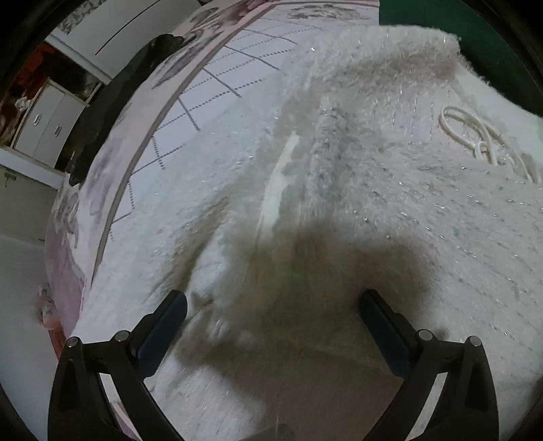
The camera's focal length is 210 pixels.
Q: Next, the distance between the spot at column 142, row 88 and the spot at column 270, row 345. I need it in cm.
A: 53.4
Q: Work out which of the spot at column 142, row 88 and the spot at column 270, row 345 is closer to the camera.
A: spot at column 270, row 345
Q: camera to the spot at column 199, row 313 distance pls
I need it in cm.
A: 12.5
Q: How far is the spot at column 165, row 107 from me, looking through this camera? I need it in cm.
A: 23.7
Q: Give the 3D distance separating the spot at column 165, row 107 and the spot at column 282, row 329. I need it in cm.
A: 31.4
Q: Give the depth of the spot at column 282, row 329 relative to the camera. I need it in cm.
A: 11.2
